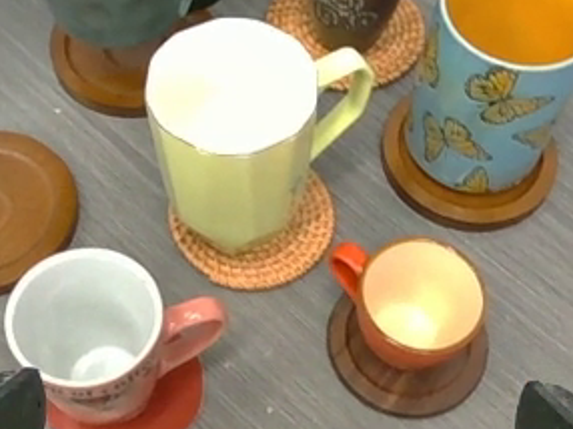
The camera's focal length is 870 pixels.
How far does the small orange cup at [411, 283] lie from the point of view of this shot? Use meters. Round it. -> 0.43 meters
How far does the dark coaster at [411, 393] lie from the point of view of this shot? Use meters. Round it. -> 0.47 meters
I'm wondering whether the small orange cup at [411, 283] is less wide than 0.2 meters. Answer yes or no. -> Yes
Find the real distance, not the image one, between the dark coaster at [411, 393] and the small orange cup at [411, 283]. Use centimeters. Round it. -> 7 centimeters
